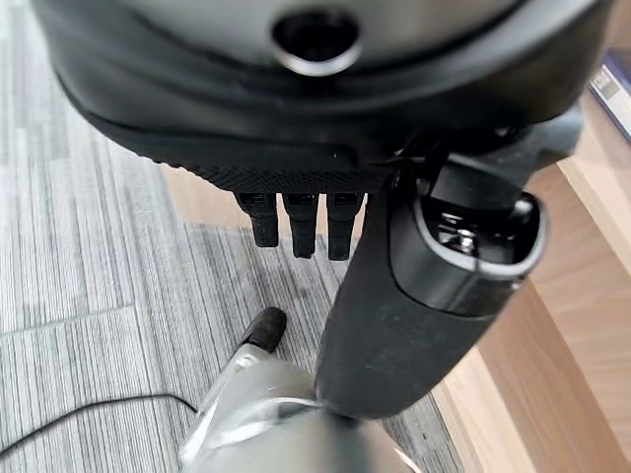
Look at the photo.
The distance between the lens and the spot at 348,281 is 80 mm.
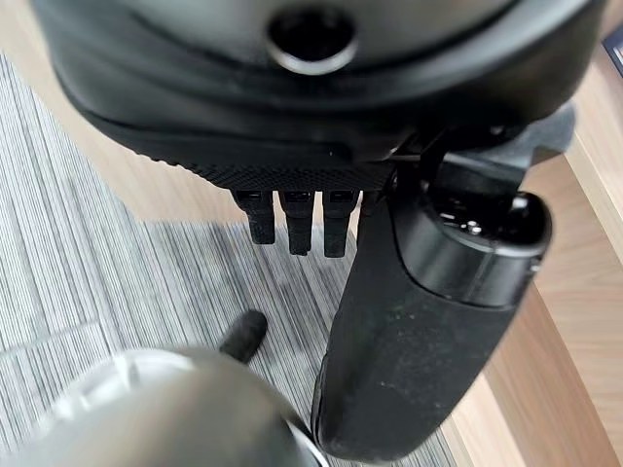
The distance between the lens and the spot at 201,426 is 149 mm.
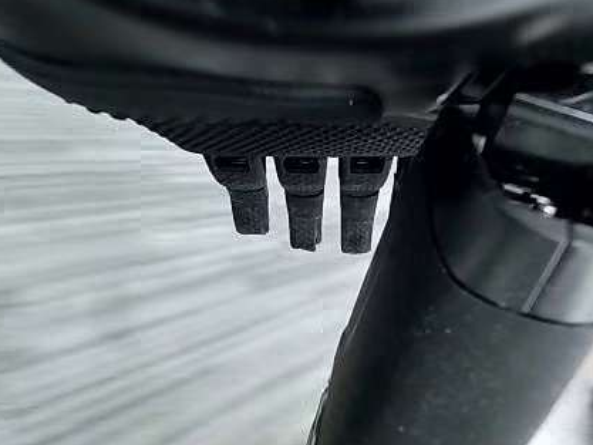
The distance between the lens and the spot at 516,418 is 60 mm.
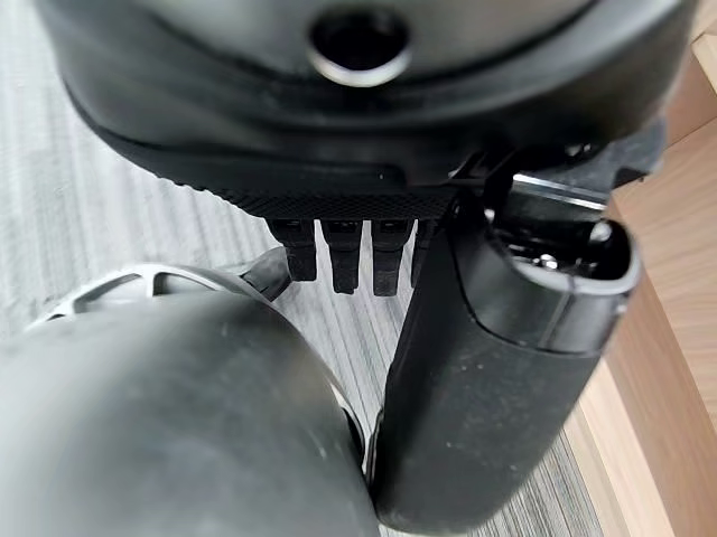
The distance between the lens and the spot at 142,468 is 66 mm.
